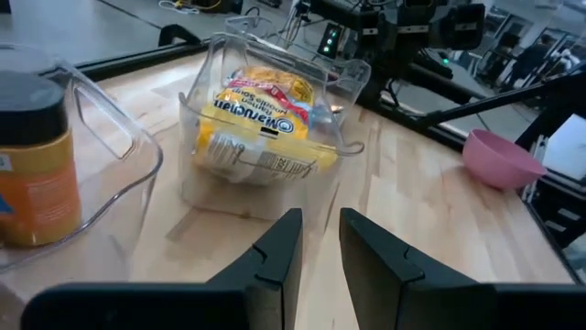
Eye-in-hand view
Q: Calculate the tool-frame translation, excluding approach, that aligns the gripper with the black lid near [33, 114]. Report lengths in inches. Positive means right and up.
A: [-5.9, 1.1]
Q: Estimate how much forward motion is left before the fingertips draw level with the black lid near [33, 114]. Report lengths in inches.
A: 2.3
